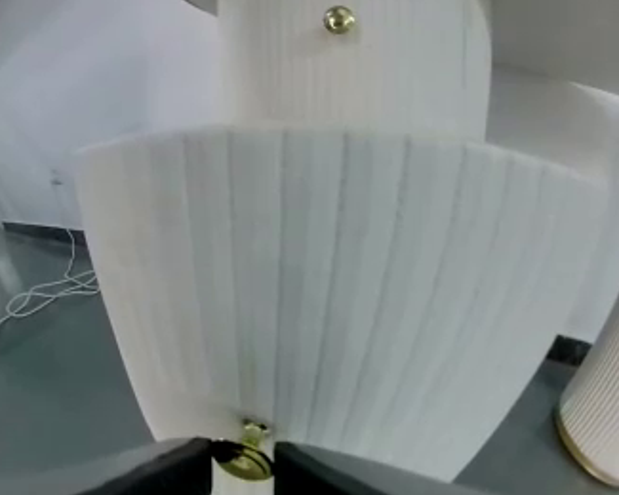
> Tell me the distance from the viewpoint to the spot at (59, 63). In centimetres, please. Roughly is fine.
The depth is 100 cm.
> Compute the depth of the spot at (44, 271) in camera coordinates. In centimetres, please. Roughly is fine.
It's 101 cm away.
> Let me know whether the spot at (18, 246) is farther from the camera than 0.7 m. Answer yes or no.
Yes
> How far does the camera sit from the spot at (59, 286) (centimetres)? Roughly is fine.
That's 89 cm.
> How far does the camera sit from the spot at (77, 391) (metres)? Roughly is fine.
Maybe 0.48 m.
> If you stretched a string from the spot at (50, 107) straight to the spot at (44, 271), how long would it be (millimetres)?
My estimate is 882 mm.
